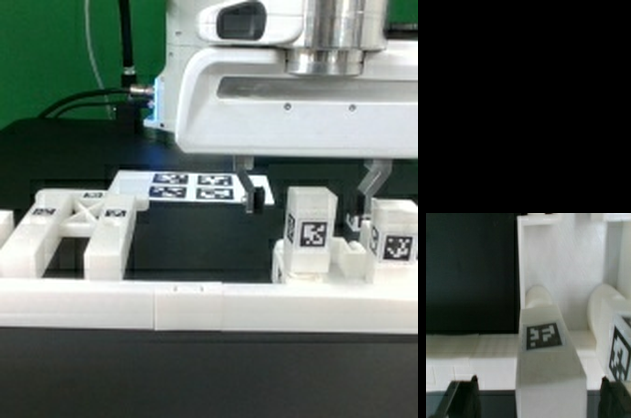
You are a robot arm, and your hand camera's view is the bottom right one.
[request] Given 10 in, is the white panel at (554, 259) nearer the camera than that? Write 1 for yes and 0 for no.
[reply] 1
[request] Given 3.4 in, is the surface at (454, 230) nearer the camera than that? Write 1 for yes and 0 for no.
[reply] 0
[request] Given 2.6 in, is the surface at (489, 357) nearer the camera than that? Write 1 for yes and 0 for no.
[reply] 0
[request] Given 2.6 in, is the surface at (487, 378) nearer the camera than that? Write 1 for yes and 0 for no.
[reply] 0
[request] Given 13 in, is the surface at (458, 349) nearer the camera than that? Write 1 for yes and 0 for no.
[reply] 1
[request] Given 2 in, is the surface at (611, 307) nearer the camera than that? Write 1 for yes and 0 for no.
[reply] 0
